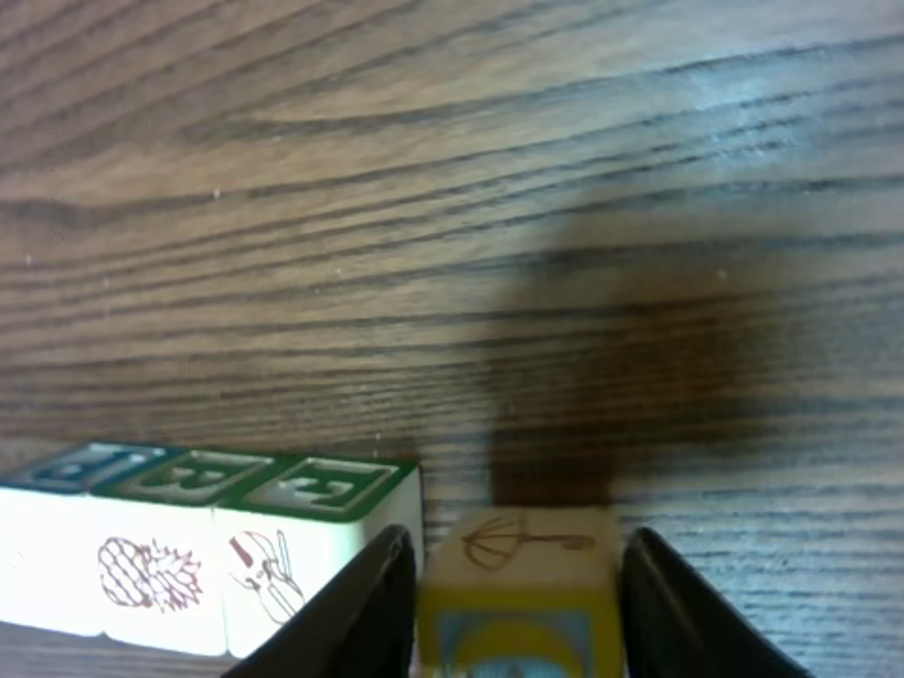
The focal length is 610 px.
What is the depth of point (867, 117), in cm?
10.2
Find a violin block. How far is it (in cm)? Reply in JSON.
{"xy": [518, 582], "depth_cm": 8.4}
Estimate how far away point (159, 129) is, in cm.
13.4
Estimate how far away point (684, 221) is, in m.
0.111
